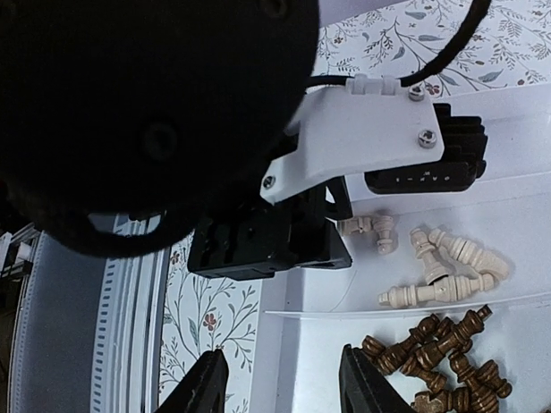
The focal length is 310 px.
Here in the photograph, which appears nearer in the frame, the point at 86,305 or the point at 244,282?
the point at 244,282

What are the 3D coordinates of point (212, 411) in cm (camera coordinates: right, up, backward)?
(-2.0, -6.4, -7.9)

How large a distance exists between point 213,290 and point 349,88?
8.99 inches

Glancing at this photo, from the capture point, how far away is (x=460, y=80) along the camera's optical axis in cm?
25.0

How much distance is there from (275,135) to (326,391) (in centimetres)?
20.9

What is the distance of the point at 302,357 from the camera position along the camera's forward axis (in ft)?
0.701

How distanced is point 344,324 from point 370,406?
156 mm

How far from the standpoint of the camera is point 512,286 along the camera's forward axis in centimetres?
16.1

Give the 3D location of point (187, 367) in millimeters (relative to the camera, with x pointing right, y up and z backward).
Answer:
(-85, -155, -257)

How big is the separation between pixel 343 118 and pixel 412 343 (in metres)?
0.150

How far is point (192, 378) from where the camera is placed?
2.89 inches

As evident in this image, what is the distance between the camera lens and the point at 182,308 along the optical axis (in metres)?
0.291

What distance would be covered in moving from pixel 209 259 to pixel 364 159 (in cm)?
8.8

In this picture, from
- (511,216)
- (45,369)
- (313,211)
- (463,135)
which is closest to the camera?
(463,135)

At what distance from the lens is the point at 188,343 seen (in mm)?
269

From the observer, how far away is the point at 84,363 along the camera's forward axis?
329 millimetres

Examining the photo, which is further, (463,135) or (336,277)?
(336,277)

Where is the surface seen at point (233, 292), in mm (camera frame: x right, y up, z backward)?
(-38, -79, -271)

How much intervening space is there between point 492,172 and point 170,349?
33.8 cm

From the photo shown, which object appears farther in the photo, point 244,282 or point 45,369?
point 45,369

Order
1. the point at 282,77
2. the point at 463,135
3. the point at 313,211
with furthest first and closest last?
the point at 313,211 → the point at 463,135 → the point at 282,77

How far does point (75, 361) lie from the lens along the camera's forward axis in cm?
34.0

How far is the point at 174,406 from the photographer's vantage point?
0.060 m
